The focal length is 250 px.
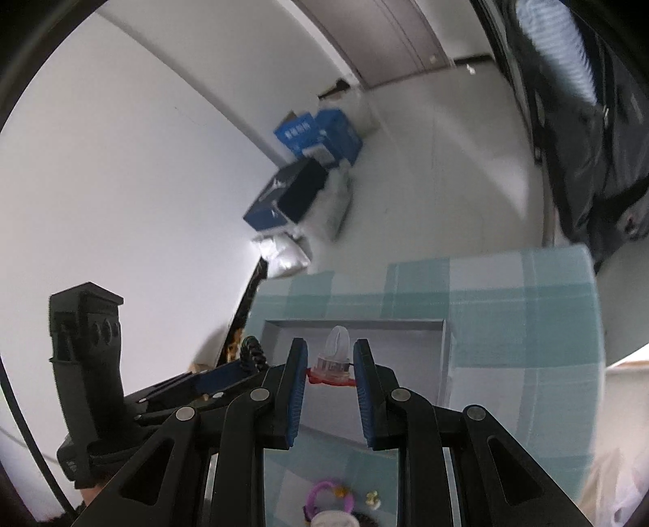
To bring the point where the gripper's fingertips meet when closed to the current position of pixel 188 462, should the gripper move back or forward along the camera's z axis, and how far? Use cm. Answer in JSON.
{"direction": "back", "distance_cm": 8.3}

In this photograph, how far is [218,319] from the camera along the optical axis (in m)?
1.01

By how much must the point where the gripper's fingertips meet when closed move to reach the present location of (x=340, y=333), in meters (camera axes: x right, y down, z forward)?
(0.004, -0.008, 0.004)

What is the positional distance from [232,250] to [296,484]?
100.5 centimetres

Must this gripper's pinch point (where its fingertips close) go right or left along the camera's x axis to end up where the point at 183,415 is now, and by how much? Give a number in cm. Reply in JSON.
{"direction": "left", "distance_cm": 4.9}

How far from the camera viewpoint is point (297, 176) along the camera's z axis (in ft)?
3.16

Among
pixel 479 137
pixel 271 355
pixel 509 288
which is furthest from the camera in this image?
pixel 479 137

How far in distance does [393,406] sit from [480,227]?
31.06 inches

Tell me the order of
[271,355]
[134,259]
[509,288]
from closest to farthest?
[509,288] → [271,355] → [134,259]

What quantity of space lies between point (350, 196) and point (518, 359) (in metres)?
1.04

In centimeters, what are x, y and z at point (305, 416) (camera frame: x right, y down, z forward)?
(-2.8, 14.8, 24.4)

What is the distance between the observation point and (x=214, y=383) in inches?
7.00

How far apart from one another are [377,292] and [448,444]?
0.694 ft

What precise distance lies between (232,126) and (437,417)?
1309mm

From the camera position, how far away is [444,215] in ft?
2.56

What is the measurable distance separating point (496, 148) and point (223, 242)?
1245mm

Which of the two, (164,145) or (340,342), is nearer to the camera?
(340,342)

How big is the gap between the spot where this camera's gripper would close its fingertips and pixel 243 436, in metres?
0.08

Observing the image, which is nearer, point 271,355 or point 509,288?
point 509,288

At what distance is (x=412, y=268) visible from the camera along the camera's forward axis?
0.843 feet

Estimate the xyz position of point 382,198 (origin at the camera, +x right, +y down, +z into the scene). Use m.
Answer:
(0.213, -0.348, 0.995)

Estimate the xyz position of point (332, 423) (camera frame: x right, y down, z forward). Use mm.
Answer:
(1, 144, 225)

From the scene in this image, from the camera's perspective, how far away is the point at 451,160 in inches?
34.61

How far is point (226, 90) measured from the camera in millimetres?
925

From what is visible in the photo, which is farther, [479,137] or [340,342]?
[479,137]

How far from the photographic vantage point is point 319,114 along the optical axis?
1.12m

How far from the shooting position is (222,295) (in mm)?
1024
